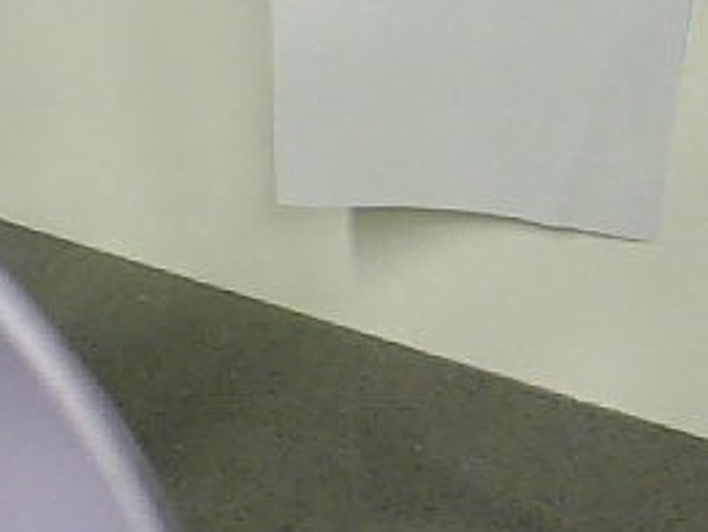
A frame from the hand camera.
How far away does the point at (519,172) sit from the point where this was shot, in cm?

72 centimetres.

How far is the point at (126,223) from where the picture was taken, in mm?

938 millimetres.

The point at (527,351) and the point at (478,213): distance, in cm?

9 centimetres.

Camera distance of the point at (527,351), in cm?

80 centimetres.

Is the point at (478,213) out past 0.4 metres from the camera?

Yes.

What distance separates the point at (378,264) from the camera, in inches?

32 inches.

